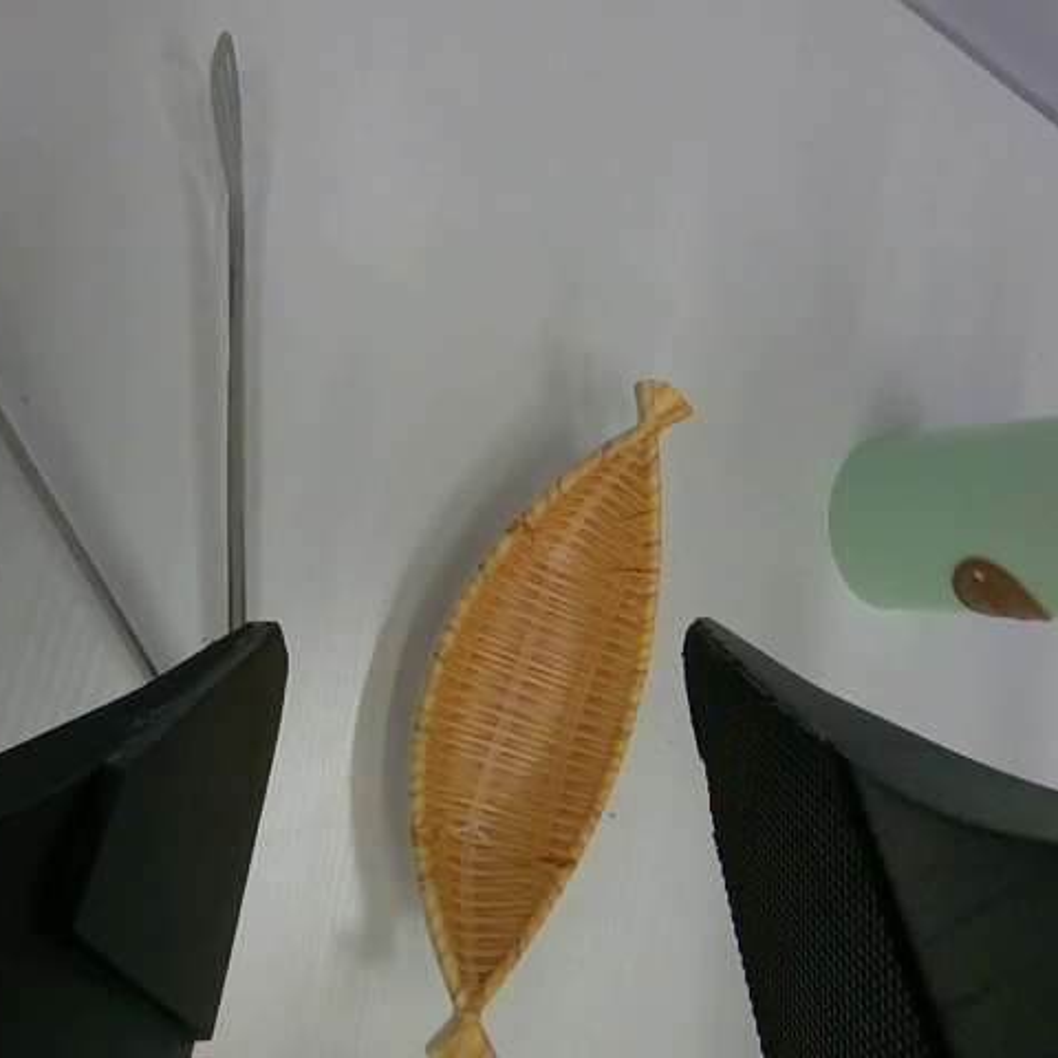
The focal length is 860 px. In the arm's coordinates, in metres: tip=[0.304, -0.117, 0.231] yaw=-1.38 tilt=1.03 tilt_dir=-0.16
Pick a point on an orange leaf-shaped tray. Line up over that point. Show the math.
Orange leaf-shaped tray: at (532, 695)
Spot straight below the gripper: (213, 614)
Gap right in the picture: about 0.143 m
Gap up in the picture: about -0.040 m
Picture right, in the arm's axes = (cos(yaw), sin(yaw)) = (cos(-1.38), sin(-1.38)) = (0.190, -0.982)
Picture up, in the arm's axes = (-sin(yaw), cos(yaw)) = (0.982, 0.190)
Move = gap right * picture right + gap up * picture up = 0.143 * (0.190, -0.982) + (-0.040) * (0.982, 0.190) = (-0.012, -0.148) m
Goal = tip + move = (0.304, -0.117) + (-0.012, -0.148) = (0.292, -0.265) m
Distance to move = sqrt((-0.012)^2 + (-0.148)^2) = 0.148 m
Lined up before moving (within 0.02 m)? 0.148 >= 0.02, so no
